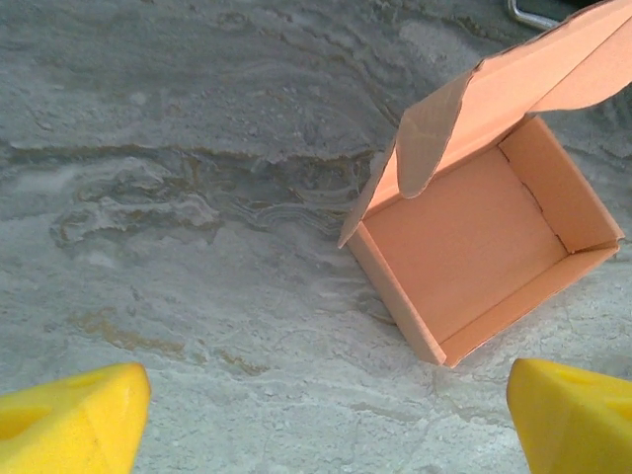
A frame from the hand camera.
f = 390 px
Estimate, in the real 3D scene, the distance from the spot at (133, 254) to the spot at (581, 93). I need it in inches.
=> 11.6in
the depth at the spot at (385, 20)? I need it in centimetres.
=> 31.4cm
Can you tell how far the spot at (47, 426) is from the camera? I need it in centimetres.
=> 6.3cm
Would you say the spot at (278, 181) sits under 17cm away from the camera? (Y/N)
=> N
